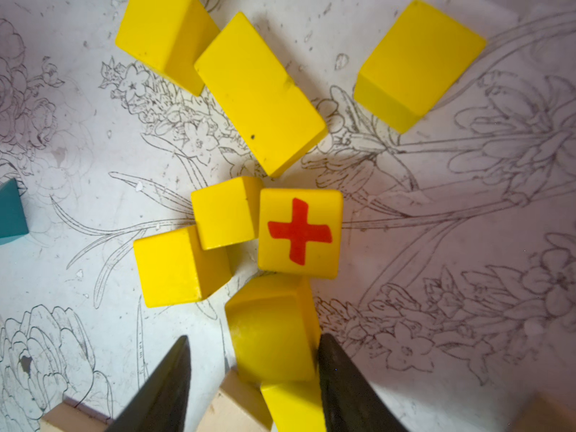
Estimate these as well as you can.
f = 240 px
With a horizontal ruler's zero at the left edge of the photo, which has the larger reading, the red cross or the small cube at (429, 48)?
the small cube
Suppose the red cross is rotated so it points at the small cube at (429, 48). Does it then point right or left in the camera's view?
right
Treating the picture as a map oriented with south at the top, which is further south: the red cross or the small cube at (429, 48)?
the small cube
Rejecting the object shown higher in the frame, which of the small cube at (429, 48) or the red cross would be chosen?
the red cross
